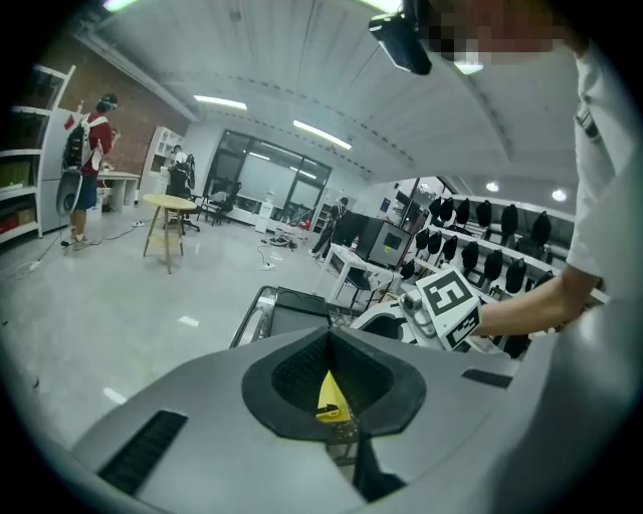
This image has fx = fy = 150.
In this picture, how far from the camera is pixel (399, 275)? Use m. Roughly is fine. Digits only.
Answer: 1.7
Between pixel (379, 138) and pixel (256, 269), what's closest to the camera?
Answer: pixel (256, 269)
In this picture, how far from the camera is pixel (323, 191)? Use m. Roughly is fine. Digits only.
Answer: 4.4
